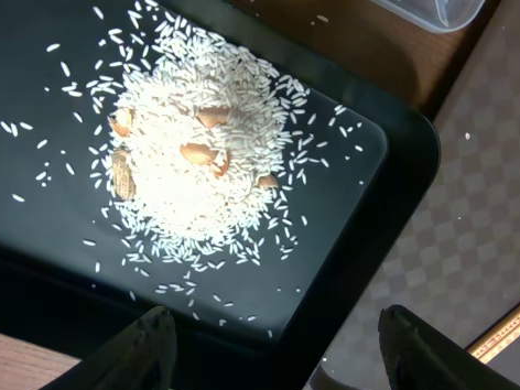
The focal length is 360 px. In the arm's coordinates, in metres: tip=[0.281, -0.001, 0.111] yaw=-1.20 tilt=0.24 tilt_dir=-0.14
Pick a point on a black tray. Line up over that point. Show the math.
Black tray: pixel (33, 299)
Going straight down, the gripper lands at: (250, 208)
Offset right in the image ≈ -0.120 m
Offset up in the image ≈ -0.046 m
Image right, in the arm's axes = (cos(yaw), sin(yaw)) = (cos(-1.20), sin(-1.20)) = (0.362, -0.932)
Image up, in the arm's axes = (-sin(yaw), cos(yaw)) = (0.932, 0.362)
Move = offset right × image right + offset up × image up = -0.120 × (0.362, -0.932) + (-0.046) × (0.932, 0.362) = (-0.086, 0.095) m
Target = tip + move = (0.281, -0.001) + (-0.086, 0.095) = (0.195, 0.094) m
Length of the move = √((-0.086)² + 0.095²) = 0.128 m
Already lined up (within 0.02 m)? 0.128 ≥ 0.02, so no
